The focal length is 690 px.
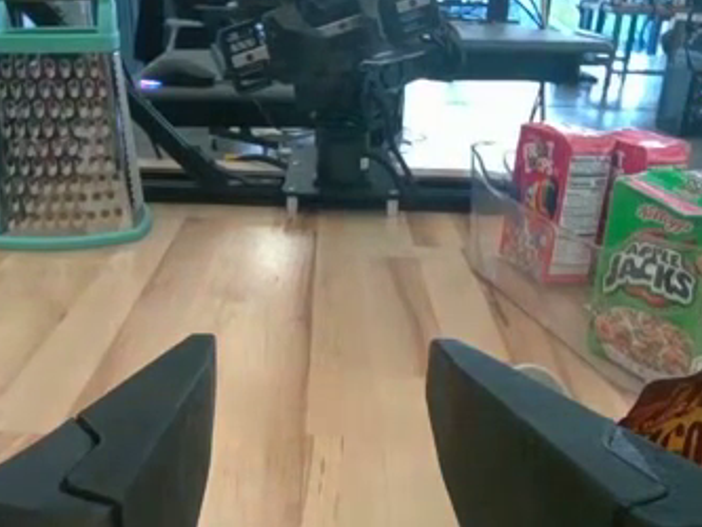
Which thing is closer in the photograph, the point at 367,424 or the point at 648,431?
the point at 648,431

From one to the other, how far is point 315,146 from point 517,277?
0.305 meters

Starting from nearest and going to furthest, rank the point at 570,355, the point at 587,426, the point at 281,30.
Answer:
the point at 587,426 < the point at 570,355 < the point at 281,30

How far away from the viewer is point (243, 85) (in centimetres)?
57.3

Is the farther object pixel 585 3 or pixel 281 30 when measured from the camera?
pixel 585 3

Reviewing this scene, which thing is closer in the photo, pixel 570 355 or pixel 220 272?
pixel 570 355

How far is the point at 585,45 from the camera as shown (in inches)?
44.16

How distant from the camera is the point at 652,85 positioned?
4.791 meters

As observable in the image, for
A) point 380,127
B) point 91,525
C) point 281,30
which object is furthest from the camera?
point 380,127

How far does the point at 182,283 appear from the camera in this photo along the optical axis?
0.556 metres

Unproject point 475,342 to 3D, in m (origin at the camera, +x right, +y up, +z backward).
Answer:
(0.085, -0.055, -0.497)

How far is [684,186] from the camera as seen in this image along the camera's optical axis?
0.434 meters

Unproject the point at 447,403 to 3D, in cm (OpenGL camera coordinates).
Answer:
(1.3, -2.0, -10.0)

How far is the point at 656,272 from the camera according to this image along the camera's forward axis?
432mm

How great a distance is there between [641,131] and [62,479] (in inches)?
23.27

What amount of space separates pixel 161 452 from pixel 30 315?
47.5 cm

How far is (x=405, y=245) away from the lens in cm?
66.3

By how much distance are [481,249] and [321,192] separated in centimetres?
19.5

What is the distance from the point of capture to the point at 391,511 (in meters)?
0.338

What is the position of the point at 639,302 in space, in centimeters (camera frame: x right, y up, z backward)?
(17.6, -2.4, -44.6)

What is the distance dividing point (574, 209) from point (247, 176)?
376 millimetres

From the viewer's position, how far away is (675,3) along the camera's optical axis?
179.99 inches

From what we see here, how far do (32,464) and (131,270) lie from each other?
1.757ft
